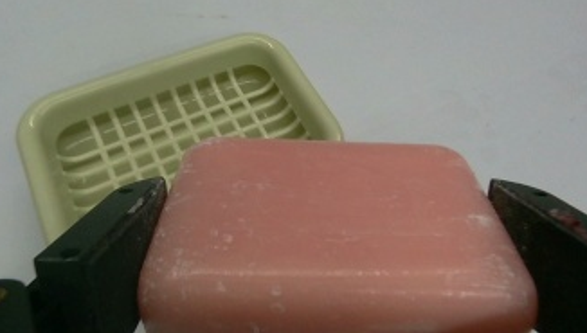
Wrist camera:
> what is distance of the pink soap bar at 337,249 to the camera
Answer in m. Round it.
Roughly 0.07 m from the viewpoint.
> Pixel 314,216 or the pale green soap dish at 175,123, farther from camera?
The pale green soap dish at 175,123 lies farther out.
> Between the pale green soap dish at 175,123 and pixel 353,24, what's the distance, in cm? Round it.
13 cm or so.
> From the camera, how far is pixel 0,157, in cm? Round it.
Maybe 18 cm.
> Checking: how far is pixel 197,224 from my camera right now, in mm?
Around 78 mm.
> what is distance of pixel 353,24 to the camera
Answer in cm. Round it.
25 cm.
